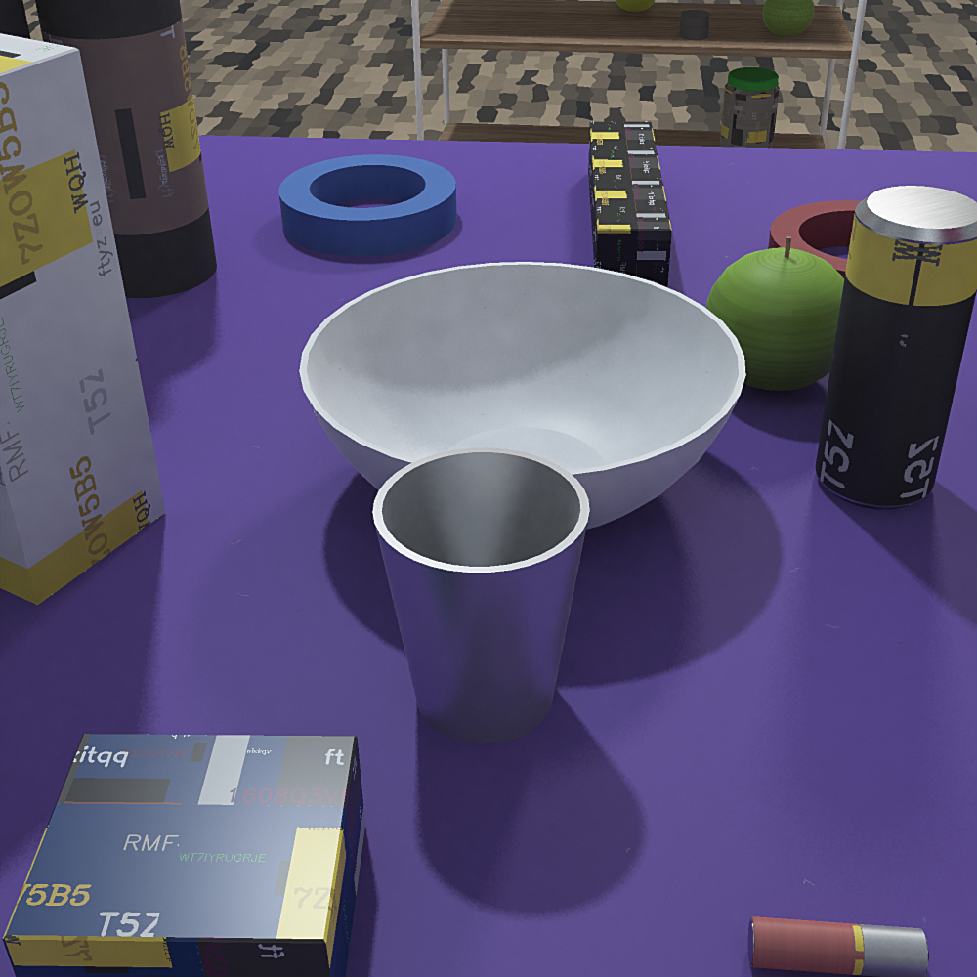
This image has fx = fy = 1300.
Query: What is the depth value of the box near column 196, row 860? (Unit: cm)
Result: about 36.9 cm
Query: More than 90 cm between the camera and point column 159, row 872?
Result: no
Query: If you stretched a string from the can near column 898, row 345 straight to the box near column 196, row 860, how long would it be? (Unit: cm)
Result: about 34.1 cm
